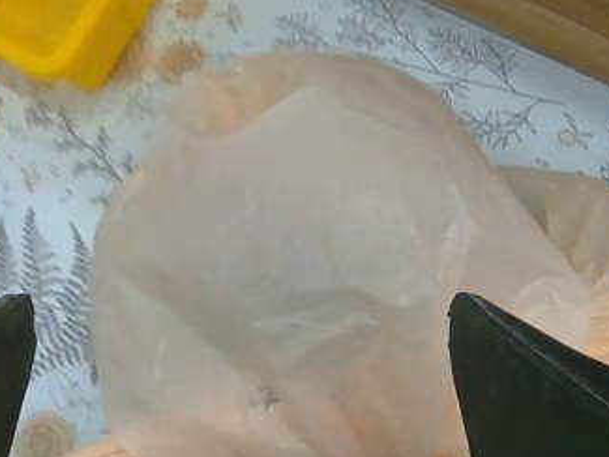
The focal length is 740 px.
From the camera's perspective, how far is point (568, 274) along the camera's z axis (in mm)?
221

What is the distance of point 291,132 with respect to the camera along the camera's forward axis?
230 mm

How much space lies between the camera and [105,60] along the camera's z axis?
43.2 cm

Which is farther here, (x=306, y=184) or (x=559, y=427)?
(x=306, y=184)

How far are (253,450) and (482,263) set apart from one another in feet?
0.287

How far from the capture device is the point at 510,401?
0.119m

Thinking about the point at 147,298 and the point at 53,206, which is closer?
the point at 147,298

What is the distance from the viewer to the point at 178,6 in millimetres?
454

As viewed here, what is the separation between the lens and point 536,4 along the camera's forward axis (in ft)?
1.328

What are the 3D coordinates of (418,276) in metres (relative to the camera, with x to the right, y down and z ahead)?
(0.030, 0.013, 0.201)

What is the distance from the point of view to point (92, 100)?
0.447 m

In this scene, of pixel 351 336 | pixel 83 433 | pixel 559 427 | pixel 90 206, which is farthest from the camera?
pixel 90 206

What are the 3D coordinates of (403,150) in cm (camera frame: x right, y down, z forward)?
(2.9, -2.3, 22.1)

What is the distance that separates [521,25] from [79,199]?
269 millimetres

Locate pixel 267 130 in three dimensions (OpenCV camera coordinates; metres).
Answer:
(-0.012, -0.031, 0.234)

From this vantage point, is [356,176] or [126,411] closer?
[356,176]

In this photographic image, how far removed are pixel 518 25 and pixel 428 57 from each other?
0.164 ft

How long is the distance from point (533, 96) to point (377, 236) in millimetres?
237

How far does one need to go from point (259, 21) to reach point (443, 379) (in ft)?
0.981

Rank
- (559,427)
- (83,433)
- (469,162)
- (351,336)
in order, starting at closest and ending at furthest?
(559,427)
(351,336)
(469,162)
(83,433)

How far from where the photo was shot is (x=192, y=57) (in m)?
0.444

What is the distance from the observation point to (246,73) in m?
0.276

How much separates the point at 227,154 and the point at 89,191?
22.0 cm
